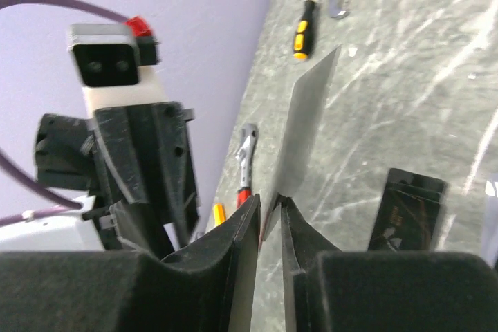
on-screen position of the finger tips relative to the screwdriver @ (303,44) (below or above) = Below.
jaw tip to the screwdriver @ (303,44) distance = 322 mm.
